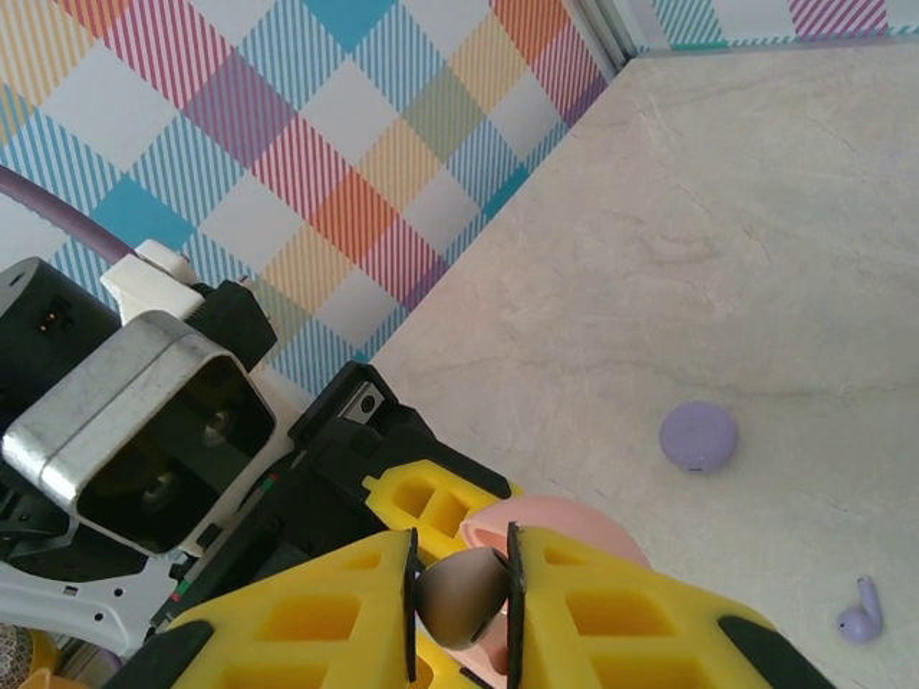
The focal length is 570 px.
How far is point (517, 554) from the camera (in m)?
0.079
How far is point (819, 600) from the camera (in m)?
0.302
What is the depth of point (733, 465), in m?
0.370
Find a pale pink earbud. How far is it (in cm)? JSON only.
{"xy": [460, 607], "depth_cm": 8.3}
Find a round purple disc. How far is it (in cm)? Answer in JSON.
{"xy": [700, 435], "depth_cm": 37.6}
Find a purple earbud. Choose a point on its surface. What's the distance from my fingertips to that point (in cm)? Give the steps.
Where the fingertips would meet: at (461, 559), depth ≈ 9.3 cm
Purple earbud: at (860, 616), depth ≈ 28.1 cm
Forward = object depth - fingertip depth = 28.1 - 9.3 = 18.8 cm
Right of the fingertips ≈ 20.4 cm
Down from the fingertips ≈ 10.1 cm
Straight-line distance = √(forward² + right² + down²) = √(18.8² + 20.4² + 10.1²) = 29.5 cm
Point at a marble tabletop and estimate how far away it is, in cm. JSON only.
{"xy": [747, 216], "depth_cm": 47.7}
